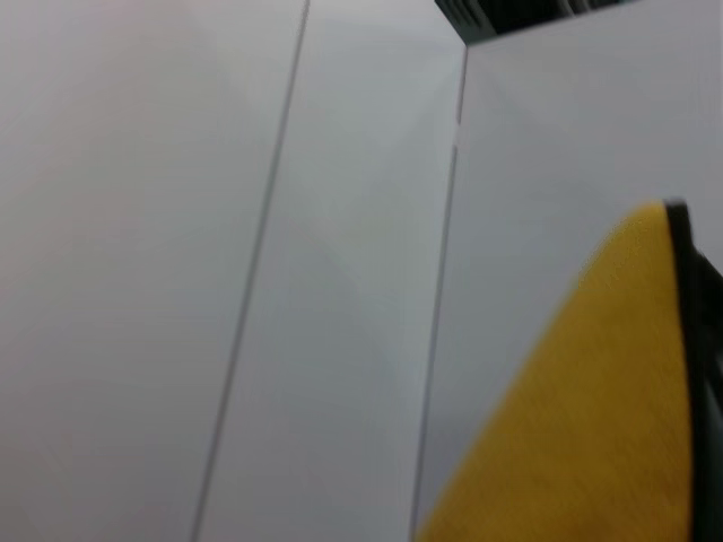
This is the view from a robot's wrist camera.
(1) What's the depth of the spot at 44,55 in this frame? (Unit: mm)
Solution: 553 mm.
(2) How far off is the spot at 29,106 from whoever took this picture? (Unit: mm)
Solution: 539 mm.
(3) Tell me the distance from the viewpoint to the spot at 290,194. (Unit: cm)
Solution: 76.6 cm.
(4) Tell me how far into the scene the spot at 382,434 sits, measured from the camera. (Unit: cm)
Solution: 85.9 cm.
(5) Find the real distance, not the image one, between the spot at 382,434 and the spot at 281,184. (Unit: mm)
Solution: 336 mm.
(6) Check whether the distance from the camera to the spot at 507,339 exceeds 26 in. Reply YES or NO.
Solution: YES.
